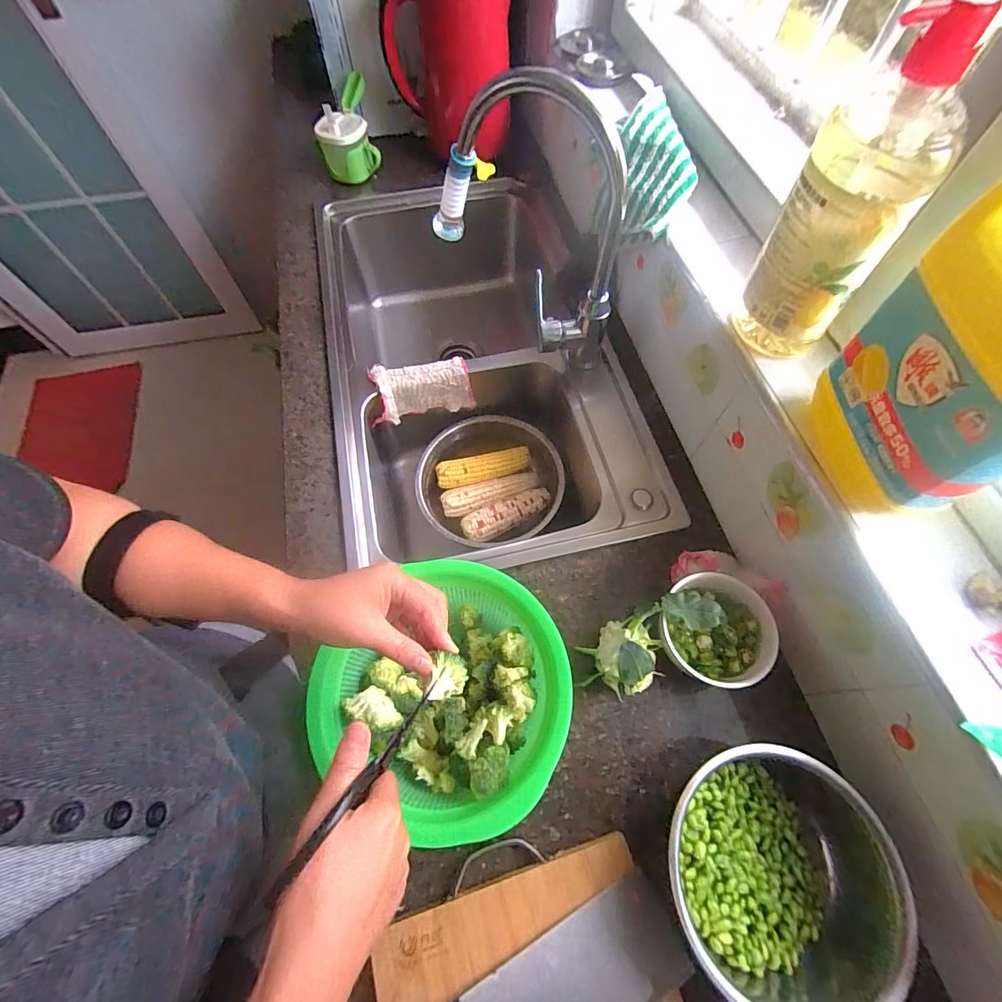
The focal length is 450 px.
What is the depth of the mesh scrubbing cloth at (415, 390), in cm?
69.8
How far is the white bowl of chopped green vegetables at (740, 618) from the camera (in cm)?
47.3
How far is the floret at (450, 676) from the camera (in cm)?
34.5
